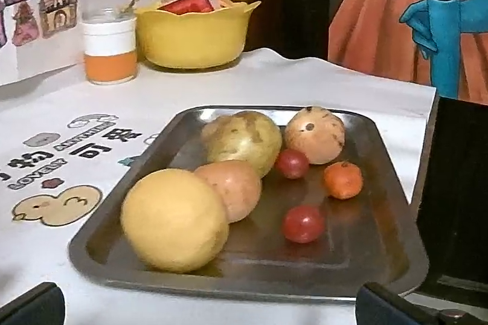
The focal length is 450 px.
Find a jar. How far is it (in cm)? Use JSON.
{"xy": [109, 32], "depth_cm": 61.2}
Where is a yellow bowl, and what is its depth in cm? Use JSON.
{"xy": [192, 40], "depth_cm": 65.3}
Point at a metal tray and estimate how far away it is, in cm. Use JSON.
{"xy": [371, 240], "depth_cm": 26.9}
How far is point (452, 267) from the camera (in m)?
1.039
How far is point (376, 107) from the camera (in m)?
0.537
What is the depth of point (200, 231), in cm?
23.5
